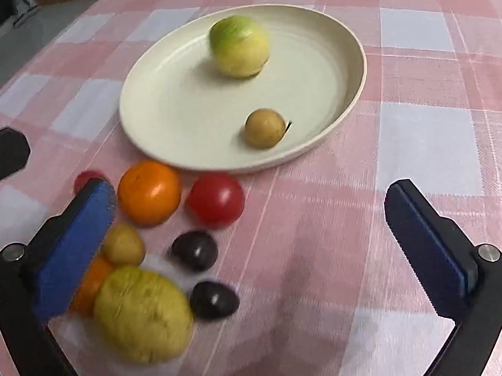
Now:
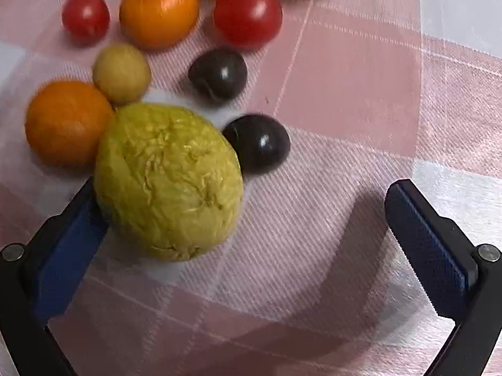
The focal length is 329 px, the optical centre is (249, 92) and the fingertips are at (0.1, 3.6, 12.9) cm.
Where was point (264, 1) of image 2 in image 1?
[229, 188]
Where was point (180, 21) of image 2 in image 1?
[165, 205]
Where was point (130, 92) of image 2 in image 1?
[128, 261]
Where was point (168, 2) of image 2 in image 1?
[154, 190]
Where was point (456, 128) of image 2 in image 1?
[399, 276]
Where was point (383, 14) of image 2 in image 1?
[339, 177]
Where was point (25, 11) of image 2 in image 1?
[43, 170]
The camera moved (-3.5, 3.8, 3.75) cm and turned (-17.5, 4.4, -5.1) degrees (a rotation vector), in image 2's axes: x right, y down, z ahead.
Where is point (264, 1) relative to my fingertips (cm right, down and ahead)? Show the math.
Same point in image 1: (229, 188)
Lens distortion: too large to triangulate
Estimated depth ~ 14.1 cm
Right of the camera = (x - centre x) * depth / focal length = (264 - 249) * 14.1 / 329 = 0.6 cm
Down from the camera = (y - centre y) * depth / focal length = (1 - 92) * 14.1 / 329 = -3.9 cm
Offset = (right, down, depth) - fingertips = (0.6, -3.9, 14.1) - (0.1, 3.6, 12.9) = (0.5, -7.5, 1.2) cm
Is that point where the fingertips would close? no
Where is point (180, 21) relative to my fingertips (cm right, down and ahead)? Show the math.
Same point in image 1: (165, 205)
Lens distortion: too large to triangulate
Estimated depth ~ 14.6 cm
Right of the camera ~ -3.2 cm
Down from the camera ~ -3.3 cm
Offset = (right, down, depth) - fingertips = (-3.2, -3.3, 14.6) - (0.1, 3.6, 12.9) = (-3.3, -6.9, 1.7) cm
Is that point where the fingertips would close? no
